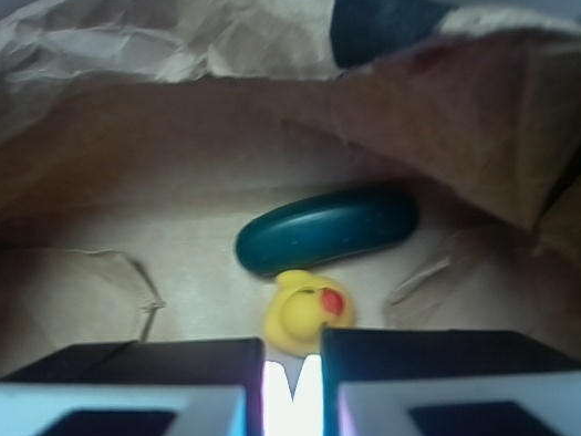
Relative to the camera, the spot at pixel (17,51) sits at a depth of 8.1 centimeters.
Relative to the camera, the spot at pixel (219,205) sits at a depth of 16.0 centimeters.
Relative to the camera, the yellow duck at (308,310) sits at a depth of 13.4 centimeters.
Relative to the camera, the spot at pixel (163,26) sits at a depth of 8.5 centimeters.
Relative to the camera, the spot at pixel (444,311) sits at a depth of 13.9 centimeters.
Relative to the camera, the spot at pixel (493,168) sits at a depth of 8.2 centimeters.
